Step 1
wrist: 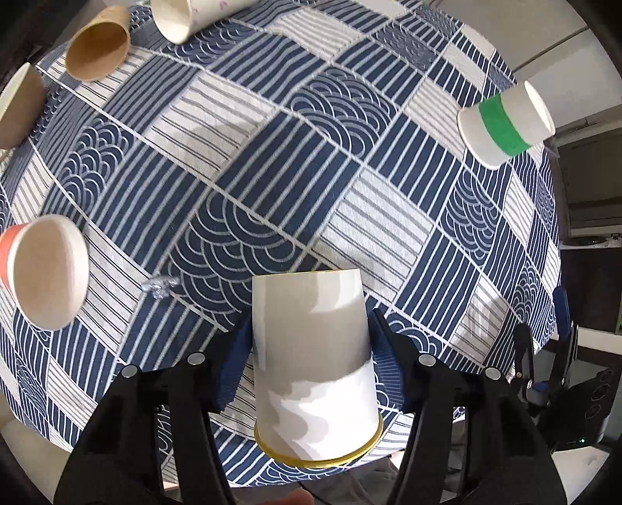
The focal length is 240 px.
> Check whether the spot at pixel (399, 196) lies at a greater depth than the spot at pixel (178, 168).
yes
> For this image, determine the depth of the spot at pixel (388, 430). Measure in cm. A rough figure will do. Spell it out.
sixteen centimetres
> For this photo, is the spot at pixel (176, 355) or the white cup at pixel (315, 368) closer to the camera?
the white cup at pixel (315, 368)
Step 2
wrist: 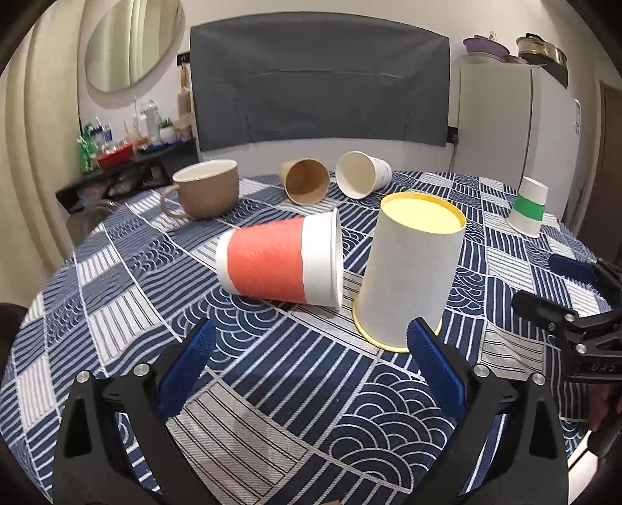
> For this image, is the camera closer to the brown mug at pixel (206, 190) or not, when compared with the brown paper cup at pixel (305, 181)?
yes
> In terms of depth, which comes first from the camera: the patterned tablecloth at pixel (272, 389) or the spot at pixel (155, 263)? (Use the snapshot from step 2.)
the patterned tablecloth at pixel (272, 389)
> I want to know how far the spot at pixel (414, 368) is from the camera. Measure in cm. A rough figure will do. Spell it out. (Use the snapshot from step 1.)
seven centimetres
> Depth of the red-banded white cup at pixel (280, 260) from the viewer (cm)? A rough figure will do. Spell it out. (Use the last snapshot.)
fifteen centimetres
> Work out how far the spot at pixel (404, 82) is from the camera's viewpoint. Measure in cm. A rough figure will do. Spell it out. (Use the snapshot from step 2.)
seventy-nine centimetres
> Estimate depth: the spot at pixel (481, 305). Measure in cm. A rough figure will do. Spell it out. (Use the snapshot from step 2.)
eighteen centimetres
